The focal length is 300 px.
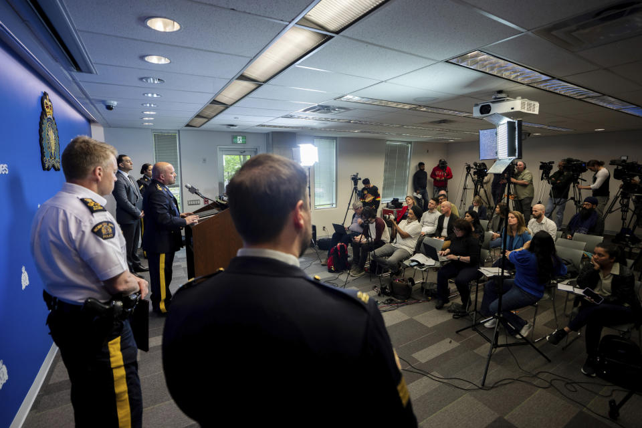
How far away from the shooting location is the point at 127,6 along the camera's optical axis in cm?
154

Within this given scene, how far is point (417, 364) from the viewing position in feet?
8.87

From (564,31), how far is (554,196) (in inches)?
209

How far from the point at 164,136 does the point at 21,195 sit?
483cm

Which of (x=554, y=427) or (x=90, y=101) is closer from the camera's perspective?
(x=554, y=427)

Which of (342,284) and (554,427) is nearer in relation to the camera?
(554,427)

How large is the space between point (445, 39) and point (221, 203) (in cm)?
221

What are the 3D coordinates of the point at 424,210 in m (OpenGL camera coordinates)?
(3.36, 0.12, -9.79)

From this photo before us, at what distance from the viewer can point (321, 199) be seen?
8891 millimetres

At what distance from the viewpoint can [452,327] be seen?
3350mm

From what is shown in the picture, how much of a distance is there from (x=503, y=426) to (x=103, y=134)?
24.2 feet

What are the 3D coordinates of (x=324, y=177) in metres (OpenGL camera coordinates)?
(0.11, 1.07, -8.85)

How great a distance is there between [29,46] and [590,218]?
7.26 m

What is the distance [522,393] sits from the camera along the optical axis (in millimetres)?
2344

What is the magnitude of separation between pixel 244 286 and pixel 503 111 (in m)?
3.70

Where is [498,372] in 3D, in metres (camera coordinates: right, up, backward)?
(1.54, -1.37, -2.60)

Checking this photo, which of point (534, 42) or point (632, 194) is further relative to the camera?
point (632, 194)

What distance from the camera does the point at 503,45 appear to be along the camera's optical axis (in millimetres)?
2146

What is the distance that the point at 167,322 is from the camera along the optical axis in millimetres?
693

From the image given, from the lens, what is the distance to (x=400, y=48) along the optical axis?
7.22 feet

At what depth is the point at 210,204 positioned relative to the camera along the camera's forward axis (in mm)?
3125

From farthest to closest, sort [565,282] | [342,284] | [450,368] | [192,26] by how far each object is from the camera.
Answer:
[342,284] > [565,282] > [450,368] > [192,26]

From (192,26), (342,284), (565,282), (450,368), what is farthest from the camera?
(342,284)
